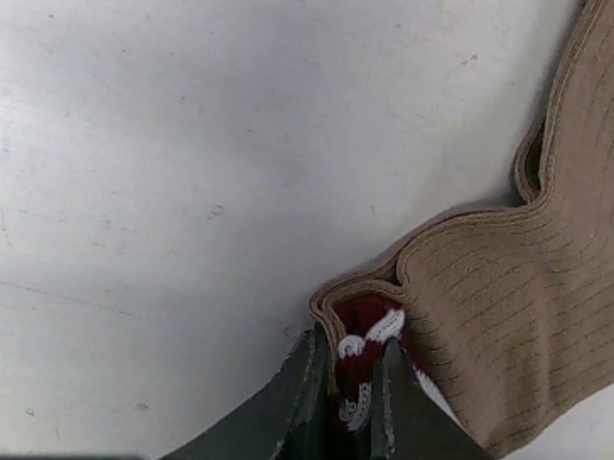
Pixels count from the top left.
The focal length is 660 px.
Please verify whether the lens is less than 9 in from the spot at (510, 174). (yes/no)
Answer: Yes.
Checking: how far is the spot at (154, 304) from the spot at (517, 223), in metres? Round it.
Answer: About 0.08 m.
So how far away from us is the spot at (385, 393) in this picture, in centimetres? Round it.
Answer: About 10 cm.
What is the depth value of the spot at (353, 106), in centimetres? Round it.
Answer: About 14 cm.
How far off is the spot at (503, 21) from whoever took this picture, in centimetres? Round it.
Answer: About 14 cm.
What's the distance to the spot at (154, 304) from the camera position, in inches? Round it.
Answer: About 6 in.
